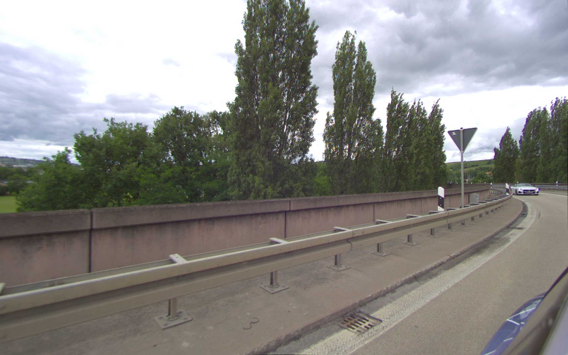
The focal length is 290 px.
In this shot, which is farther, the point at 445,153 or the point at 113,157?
the point at 445,153

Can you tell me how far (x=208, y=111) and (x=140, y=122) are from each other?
24.2 feet

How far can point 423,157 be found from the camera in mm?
44714

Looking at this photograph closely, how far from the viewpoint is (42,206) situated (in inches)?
755

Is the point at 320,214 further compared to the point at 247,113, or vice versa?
the point at 247,113

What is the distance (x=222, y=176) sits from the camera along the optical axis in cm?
2648

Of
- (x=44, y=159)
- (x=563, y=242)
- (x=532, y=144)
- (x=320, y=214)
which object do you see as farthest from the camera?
(x=532, y=144)

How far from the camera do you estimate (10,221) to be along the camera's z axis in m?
2.80

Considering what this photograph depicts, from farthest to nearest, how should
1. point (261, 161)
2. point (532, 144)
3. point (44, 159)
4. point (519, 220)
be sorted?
point (532, 144) > point (44, 159) > point (261, 161) > point (519, 220)

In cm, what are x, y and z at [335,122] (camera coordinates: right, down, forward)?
(514, -470, 2761)

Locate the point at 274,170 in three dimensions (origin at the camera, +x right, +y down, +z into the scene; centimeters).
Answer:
(-36, -21, 1842)

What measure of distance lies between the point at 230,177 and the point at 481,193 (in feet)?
48.5

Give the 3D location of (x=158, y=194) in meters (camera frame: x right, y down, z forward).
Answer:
(-7.94, 1.27, 19.20)

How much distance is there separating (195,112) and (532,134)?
2907 inches

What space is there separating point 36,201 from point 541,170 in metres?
78.7

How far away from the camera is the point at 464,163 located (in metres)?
9.22

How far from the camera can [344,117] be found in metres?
27.8

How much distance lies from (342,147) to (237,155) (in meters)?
12.4

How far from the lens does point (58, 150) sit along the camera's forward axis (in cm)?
2409

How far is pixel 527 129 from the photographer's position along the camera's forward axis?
67.5 metres

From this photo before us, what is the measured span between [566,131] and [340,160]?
4989 cm

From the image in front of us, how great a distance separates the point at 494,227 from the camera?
882cm

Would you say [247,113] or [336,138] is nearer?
[247,113]
